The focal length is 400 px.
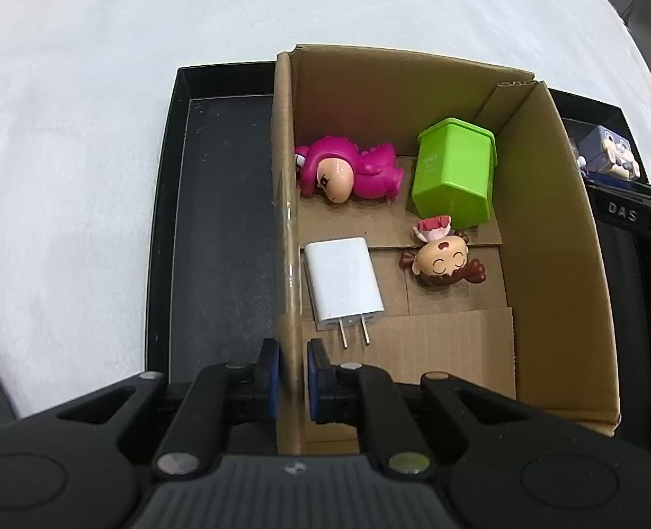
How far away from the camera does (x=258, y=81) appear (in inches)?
10.71

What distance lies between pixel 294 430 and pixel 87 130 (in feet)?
0.928

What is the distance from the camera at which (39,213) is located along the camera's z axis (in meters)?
0.245

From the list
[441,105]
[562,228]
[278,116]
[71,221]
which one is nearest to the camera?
[278,116]

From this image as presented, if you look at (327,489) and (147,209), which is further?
(147,209)

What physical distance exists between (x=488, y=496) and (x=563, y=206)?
0.606 feet

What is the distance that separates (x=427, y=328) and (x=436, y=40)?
0.919 feet

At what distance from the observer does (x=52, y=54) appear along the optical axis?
11.49 inches

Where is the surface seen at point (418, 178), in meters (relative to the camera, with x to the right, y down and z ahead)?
(0.058, -0.053, 0.236)

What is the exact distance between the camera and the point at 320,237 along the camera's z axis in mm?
241

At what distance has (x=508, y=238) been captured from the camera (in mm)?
246

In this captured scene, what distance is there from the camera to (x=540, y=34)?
0.360 meters

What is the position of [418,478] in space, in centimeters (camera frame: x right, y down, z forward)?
(1.6, 3.6, 5.8)

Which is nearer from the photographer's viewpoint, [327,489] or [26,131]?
[327,489]

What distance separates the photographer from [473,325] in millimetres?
237

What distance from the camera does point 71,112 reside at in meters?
0.273

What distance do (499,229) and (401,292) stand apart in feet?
0.276

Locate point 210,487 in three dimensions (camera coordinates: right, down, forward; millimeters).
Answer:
(-17, 35, 52)

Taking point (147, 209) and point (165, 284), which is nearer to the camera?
point (165, 284)

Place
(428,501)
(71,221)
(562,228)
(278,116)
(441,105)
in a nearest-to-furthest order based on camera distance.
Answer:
(428,501)
(278,116)
(562,228)
(441,105)
(71,221)

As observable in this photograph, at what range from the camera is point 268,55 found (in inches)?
12.03

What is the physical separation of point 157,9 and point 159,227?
0.267m

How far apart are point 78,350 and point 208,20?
1.018ft
